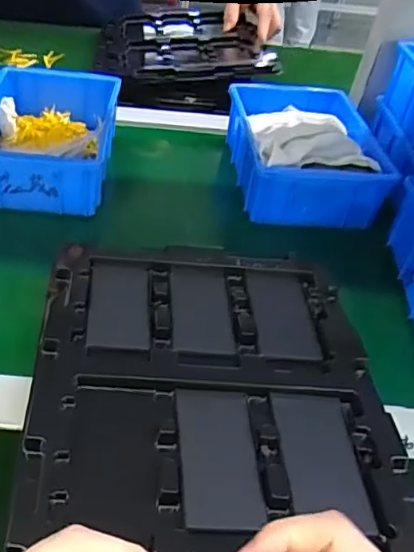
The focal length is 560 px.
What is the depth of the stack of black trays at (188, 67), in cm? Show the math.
Edges: (96, 61), (279, 61)
Physical size ≈ 26.3 cm
Size in the image = 279 - 96 = 183 px
Depth = focal length * physical size / size in the image = 560 * 26.3 / 183 = 80.5 cm
